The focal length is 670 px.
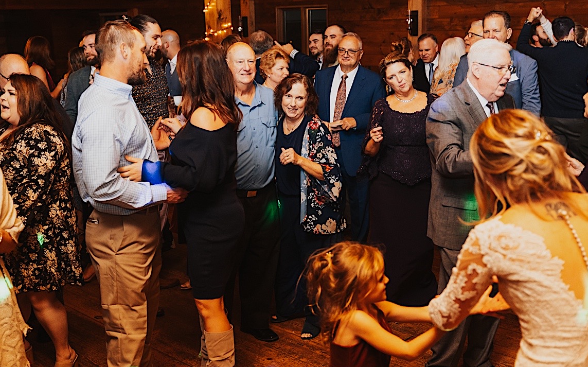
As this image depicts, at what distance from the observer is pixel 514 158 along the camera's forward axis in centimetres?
154

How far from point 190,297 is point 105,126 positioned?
6.86ft

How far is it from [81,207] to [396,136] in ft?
6.73

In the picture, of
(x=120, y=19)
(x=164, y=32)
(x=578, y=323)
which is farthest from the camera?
(x=164, y=32)

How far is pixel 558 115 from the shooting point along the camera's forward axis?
5393 millimetres

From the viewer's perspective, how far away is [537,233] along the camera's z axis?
60.2 inches

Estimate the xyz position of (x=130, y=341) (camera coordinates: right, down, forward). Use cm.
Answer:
(-66, 64, 273)

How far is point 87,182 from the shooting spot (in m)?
2.54

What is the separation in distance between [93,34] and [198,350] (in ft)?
9.29

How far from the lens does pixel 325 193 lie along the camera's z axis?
3758 mm

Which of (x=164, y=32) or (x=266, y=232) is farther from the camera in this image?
(x=164, y=32)

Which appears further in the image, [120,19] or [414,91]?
[414,91]

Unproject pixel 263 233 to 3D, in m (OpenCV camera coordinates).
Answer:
(-0.17, 0.28, 3.69)

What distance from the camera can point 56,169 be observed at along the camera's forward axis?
3.11 meters

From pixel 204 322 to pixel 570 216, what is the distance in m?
1.77

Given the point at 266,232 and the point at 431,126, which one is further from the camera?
the point at 266,232

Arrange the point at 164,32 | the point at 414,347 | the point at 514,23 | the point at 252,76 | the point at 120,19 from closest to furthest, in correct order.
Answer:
the point at 414,347, the point at 120,19, the point at 252,76, the point at 164,32, the point at 514,23

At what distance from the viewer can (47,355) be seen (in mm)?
3625

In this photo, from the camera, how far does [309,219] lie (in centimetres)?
378

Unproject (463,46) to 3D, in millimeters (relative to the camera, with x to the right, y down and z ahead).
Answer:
(1216, -986, 4822)

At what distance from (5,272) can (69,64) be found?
12.5ft

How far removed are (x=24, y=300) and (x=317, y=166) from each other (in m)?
1.63

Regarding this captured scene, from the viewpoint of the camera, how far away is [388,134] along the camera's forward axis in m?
3.66
